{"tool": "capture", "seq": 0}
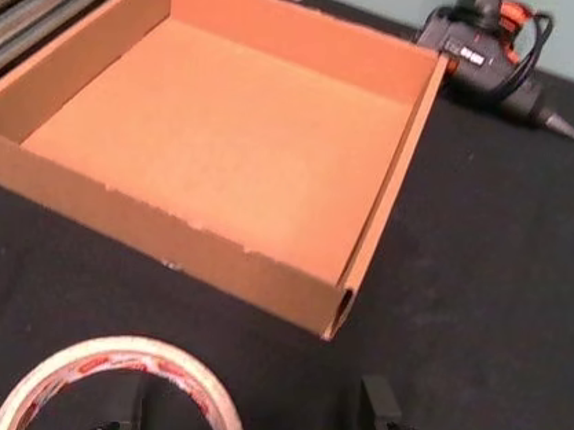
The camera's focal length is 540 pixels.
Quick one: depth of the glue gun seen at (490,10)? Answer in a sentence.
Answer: The range from the camera to the glue gun seen at (490,10) is 14.2 inches.
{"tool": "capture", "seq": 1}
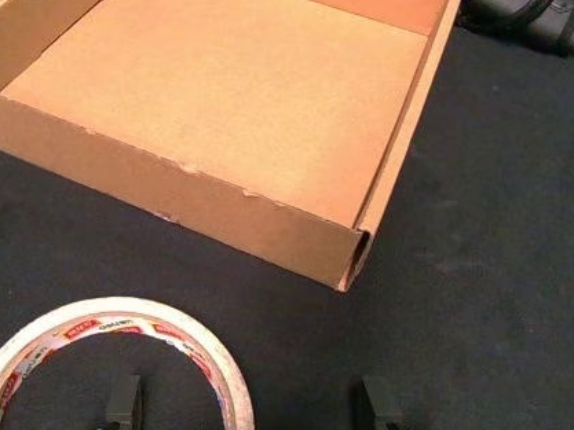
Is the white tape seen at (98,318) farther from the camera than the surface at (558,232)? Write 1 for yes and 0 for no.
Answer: 0
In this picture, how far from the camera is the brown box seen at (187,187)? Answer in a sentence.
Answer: Measured from the camera, the brown box seen at (187,187) is 8.1 inches away.
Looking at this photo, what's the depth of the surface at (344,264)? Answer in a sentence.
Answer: The distance from the camera to the surface at (344,264) comes out to 8.1 inches.
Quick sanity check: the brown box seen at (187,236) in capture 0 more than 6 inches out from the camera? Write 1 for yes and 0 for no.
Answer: 1
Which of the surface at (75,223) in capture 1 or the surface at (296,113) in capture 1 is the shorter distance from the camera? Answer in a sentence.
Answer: The nearer to the camera, of the surface at (75,223) in capture 1 and the surface at (296,113) in capture 1, is the surface at (75,223) in capture 1.
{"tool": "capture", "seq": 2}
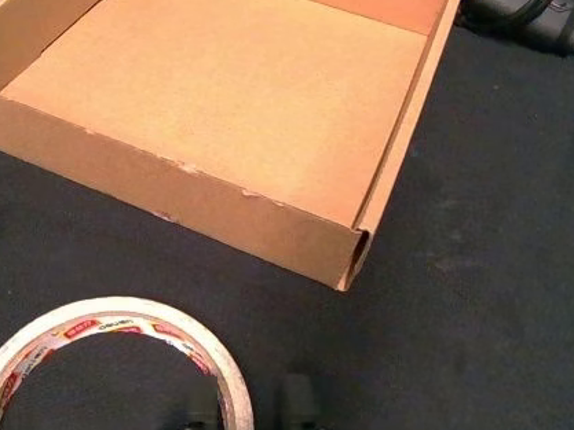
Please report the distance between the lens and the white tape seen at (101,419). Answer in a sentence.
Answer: From the lens, the white tape seen at (101,419) is about 6.8 inches away.
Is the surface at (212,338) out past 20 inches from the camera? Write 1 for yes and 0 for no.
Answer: 0
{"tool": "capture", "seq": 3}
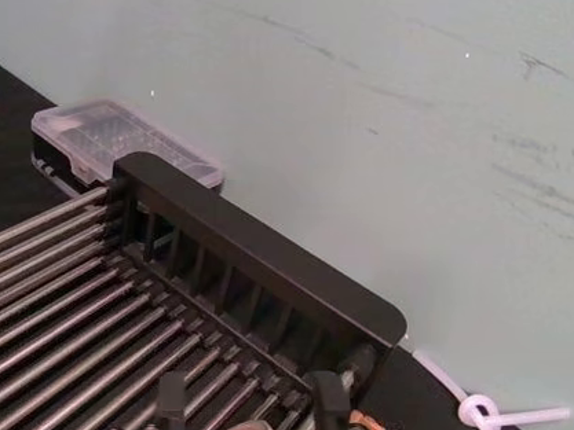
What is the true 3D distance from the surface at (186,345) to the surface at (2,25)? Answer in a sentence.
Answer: The estimated distance from the surface at (2,25) to the surface at (186,345) is 18.7 inches.
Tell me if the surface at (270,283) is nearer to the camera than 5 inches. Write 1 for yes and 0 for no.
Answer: 0
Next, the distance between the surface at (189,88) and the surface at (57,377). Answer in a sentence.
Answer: The vector from the surface at (189,88) to the surface at (57,377) has a length of 10.1 inches.
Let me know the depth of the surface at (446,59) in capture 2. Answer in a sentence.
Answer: From the lens, the surface at (446,59) in capture 2 is about 12.9 inches away.
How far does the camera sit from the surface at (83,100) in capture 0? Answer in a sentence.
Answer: The range from the camera to the surface at (83,100) in capture 0 is 12.5 inches.
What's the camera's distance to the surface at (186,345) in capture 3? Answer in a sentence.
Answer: The range from the camera to the surface at (186,345) in capture 3 is 13.6 inches.
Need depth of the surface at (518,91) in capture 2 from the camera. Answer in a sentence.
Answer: The depth of the surface at (518,91) in capture 2 is 12.4 inches.
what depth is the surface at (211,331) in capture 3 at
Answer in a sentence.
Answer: Measured from the camera, the surface at (211,331) in capture 3 is 14.2 inches away.
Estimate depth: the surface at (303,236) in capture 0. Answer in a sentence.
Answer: The camera sees the surface at (303,236) in capture 0 at a depth of 10.9 inches.
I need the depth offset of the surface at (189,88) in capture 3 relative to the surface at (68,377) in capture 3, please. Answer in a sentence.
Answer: Seen from the camera, the surface at (189,88) in capture 3 lies further off than the surface at (68,377) in capture 3 by about 6.0 inches.
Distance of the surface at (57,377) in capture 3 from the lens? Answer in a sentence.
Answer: Judging by eye, the surface at (57,377) in capture 3 is 12.2 inches from the camera.
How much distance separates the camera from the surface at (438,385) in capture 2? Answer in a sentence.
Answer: The surface at (438,385) in capture 2 is at a depth of 7.8 inches.
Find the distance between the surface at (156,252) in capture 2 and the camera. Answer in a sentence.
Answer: In camera coordinates, the surface at (156,252) in capture 2 has a depth of 8.5 inches.
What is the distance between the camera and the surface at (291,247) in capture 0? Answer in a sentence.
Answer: The distance between the lens and the surface at (291,247) in capture 0 is 10.7 inches.
